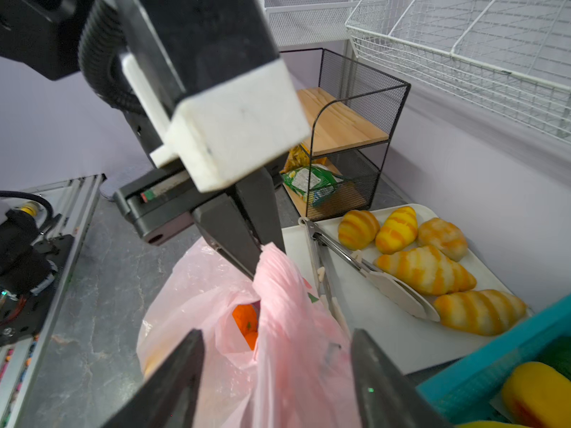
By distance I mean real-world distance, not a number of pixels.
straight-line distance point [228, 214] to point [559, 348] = 0.42 metres.
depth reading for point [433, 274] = 0.39 metres.
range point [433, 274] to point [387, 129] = 0.24 metres.
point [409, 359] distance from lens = 0.34 metres.
